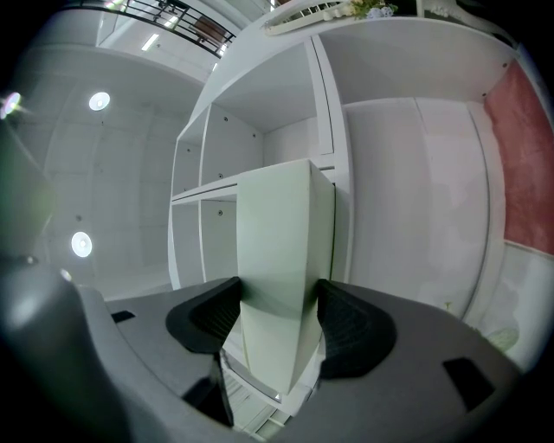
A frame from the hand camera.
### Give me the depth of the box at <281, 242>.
Approx. 7.7 centimeters.

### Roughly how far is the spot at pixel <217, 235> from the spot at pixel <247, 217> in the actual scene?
Approx. 29.2 centimeters.

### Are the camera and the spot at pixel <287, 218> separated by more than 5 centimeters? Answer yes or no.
Yes.

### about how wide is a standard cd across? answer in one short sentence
a standard cd is about 12 centimetres across.

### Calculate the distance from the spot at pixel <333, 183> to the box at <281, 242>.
Approx. 9.6 centimeters.

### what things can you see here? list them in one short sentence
i can see a gripper holding a pale block-shaped object, white shelves, ceiling lights, a dark railing and some flowers.

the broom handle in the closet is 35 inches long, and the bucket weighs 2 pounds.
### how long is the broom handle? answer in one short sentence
the broom handle is 35 inches long.

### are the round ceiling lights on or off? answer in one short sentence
the round ceiling lights are on.

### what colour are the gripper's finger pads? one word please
black

